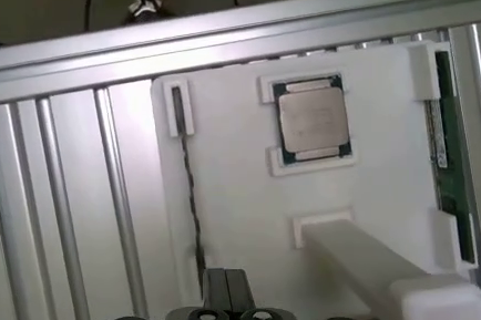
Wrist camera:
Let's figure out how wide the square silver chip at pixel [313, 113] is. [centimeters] 4.2cm
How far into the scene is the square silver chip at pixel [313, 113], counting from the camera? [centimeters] 27.7cm
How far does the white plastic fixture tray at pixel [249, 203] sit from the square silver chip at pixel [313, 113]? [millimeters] 72mm
